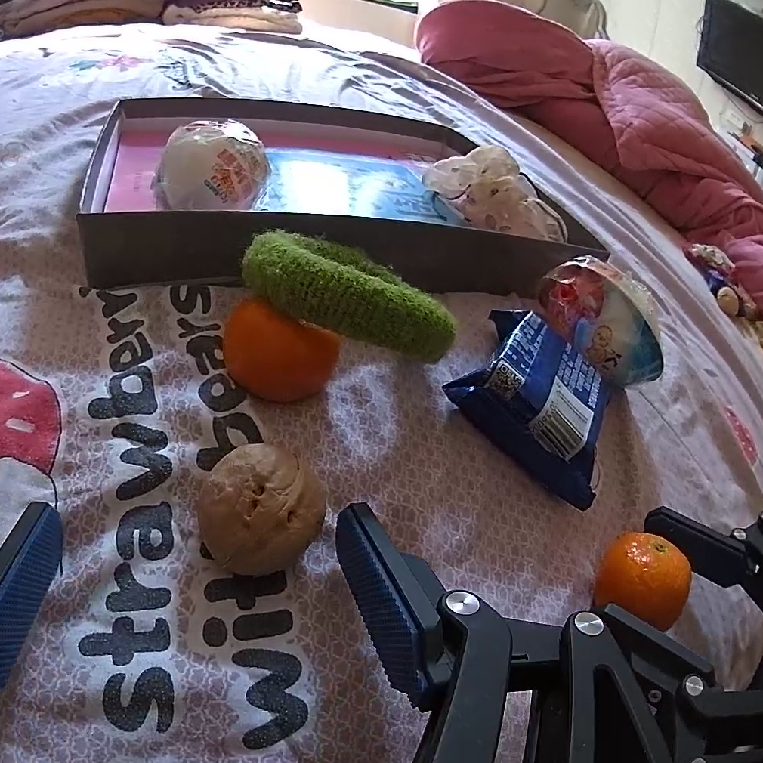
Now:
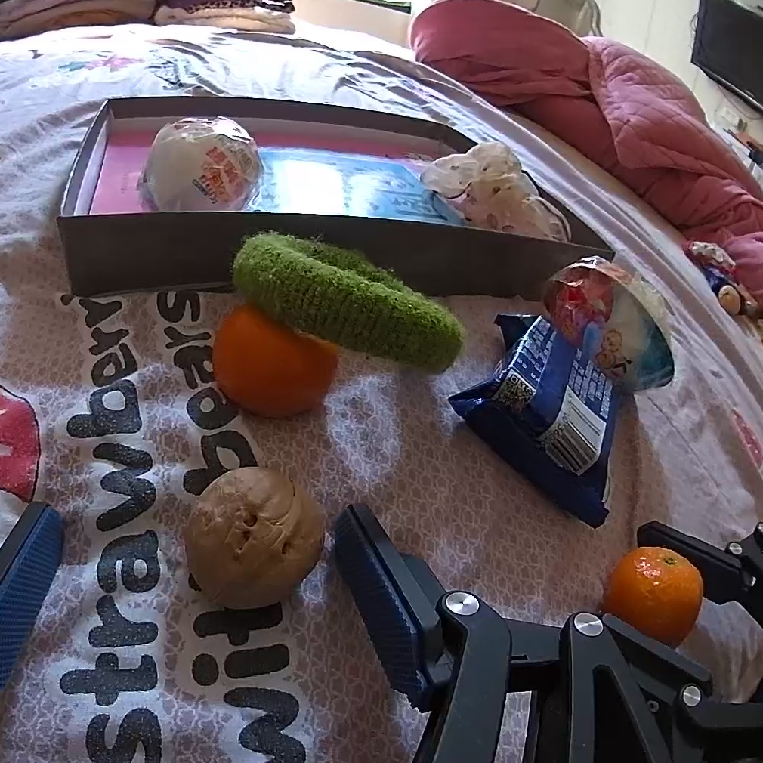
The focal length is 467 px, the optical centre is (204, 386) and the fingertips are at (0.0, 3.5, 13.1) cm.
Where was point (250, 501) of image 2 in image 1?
[258, 472]
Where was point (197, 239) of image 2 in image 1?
[207, 235]
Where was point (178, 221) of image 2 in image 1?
[190, 219]
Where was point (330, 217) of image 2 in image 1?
[334, 216]
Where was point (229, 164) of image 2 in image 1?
[238, 165]
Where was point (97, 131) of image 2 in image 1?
[110, 130]
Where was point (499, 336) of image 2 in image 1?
[493, 330]
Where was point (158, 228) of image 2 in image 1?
[170, 225]
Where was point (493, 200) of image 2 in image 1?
[492, 201]
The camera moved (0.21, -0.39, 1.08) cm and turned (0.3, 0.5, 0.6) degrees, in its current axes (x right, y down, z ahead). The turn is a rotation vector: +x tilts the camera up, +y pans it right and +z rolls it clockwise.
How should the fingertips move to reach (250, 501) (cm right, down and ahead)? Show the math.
In image 1: (258, 472)
Lens distortion: small
Without the rotation = (258, 472) rotated by (-0.3, -0.5, -0.6) degrees = (255, 474)
Parallax in y = 474 - 501 = -27 px
Pixels from centre = 474 - 386 = 88 px
Depth = (focal length * move down - pixels from centre * move ahead) / parallax = (467 * (-0.39) - 88 * 1.08) / (-27) = (-182.13 - 95.04) / (-27) = -277.17 / (-27) = 10.3 cm
Right of the camera = (x - centre x) * depth / focal length = (250 - 204) * 10.3 / 467 = 1.0 cm
Down from the camera = (y - centre y) * depth / focal length = (501 - 386) * 10.3 / 467 = 2.5 cm
From the fingertips = (right, down, depth) - fingertips = (1.0, 2.5, 10.3) - (0.0, 3.5, 13.1) = (1.0, -1.0, -2.8) cm
If I closed now, would that point be between the fingertips? maybe
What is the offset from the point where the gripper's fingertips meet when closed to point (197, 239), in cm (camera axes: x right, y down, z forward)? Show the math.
In image 1: (207, 235)
Lens distortion: small
Without the rotation = (207, 235) rotated by (-0.3, -0.5, -0.6) degrees = (201, 238)
Parallax in x = 201 - 197 = 4 px, too small to triangulate
Estimated depth: about 16.8 cm
Right of the camera: about -0.2 cm
Down from the camera: about -5.5 cm
From the fingertips = (right, down, depth) - fingertips = (-0.2, -5.5, 16.8) - (0.0, 3.5, 13.1) = (-0.2, -9.0, 3.7) cm
If I closed now, would that point be between the fingertips? no
